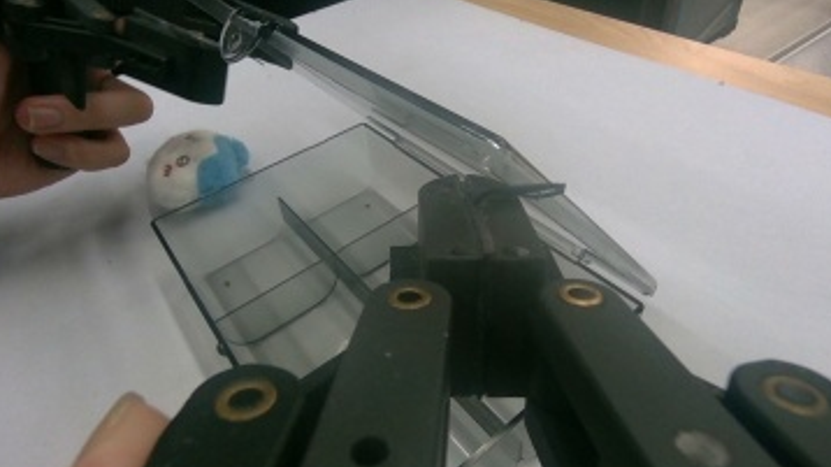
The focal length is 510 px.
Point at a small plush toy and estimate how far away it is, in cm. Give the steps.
Position in the image: (196, 168)
Opposite edges: (148, 183), (245, 144)
Apparent size = √((245 − 148)² + (183 − 144)²) = 105 px
Real size ≈ 6.2 cm
Depth = focal length × real size ÷ apparent size = 510 × 6.2 ÷ 105 = 30.1 cm
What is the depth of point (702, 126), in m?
0.332
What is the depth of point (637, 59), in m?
0.413
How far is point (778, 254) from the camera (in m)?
0.244
